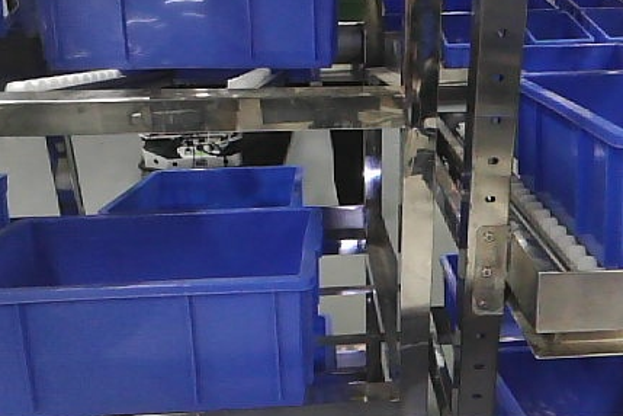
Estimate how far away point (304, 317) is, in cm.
87.8
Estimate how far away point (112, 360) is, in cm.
86.5
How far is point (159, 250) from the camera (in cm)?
116.5
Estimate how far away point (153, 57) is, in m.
1.125
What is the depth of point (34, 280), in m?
1.131
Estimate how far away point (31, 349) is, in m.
0.848
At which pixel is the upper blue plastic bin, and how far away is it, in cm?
(96, 10), 111.4 cm
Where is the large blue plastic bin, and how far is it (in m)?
(138, 312), 0.850 m
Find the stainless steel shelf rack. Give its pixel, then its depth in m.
(564, 307), 0.758 m
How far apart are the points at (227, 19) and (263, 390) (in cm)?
57.9
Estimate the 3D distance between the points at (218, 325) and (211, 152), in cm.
239.5
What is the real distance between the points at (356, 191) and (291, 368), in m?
1.863
